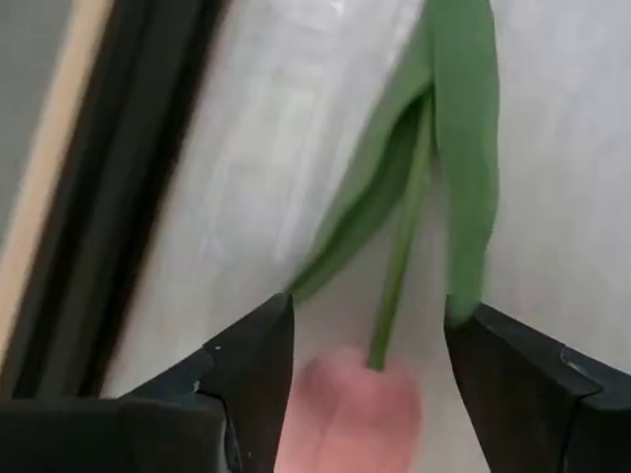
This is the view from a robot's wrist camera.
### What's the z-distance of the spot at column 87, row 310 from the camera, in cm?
12.9 centimeters.

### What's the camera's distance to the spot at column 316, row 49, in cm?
12.2 centimeters.

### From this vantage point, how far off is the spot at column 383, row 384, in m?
0.120 meters.

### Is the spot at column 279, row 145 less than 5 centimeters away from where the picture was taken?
No.

